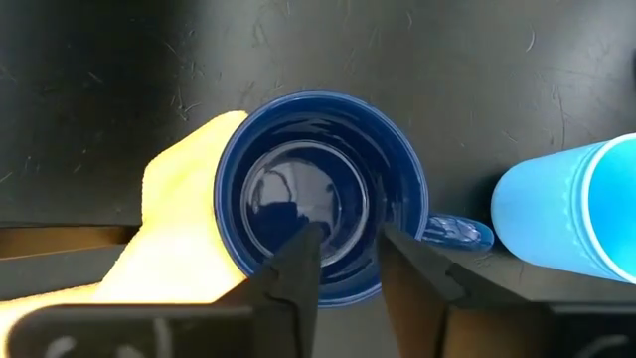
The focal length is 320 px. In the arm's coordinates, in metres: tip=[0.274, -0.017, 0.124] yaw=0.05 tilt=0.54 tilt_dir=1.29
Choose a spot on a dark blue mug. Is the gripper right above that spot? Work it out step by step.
Dark blue mug: at (320, 195)
Going straight down, the gripper lands at: (301, 236)
Offset right in the picture ≈ 0.014 m
Offset up in the picture ≈ 0.030 m
Picture right, in the arm's axes = (cos(yaw), sin(yaw)) = (cos(0.05), sin(0.05)) = (0.999, 0.050)
Picture up, in the arm's axes = (-sin(yaw), cos(yaw)) = (-0.050, 0.999)
Move = offset right × picture right + offset up × picture up = 0.014 × (0.999, 0.050) + 0.030 × (-0.050, 0.999) = (0.012, 0.031) m
Goal = tip + move = (0.274, -0.017) + (0.012, 0.031) = (0.286, 0.014) m
Distance to move = √(0.012² + 0.031²) = 0.033 m
Lined up (within 0.02 m)? 0.033 ≥ 0.02, so no
